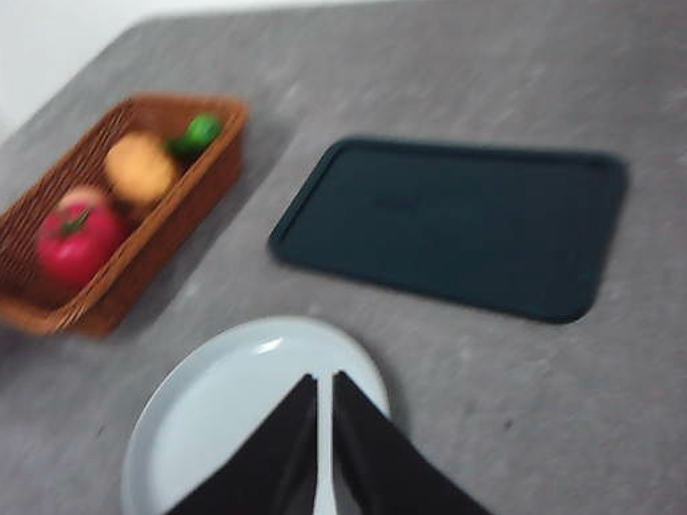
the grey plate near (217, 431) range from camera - 0.42m
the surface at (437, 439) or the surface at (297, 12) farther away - the surface at (297, 12)
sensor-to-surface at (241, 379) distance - 0.44m
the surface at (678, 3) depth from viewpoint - 0.58m
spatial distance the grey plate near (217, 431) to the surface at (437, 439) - 0.15m
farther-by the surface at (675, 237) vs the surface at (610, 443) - 0.07m
